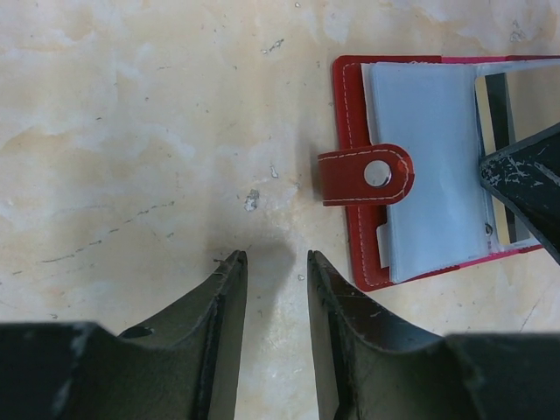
closer one (the spot at <85, 235>, the spot at <493, 160>)	spot at <85, 235>
the spot at <296, 127> range from camera (inches)	6.3
less depth (the spot at <396, 114> vs the spot at <136, 219>)	spot at <136, 219>
camera range to the spot at <256, 52> (inches)	6.0
line length the spot at <396, 114> to the spot at <40, 170> (inches)	5.6
real distance the spot at <493, 160> to the spot at <85, 235> (inches)	7.0
the spot at <136, 219> / the spot at <296, 127> distance (inches)	2.9
lens-to-spot at <40, 170> distance (inches)	5.0
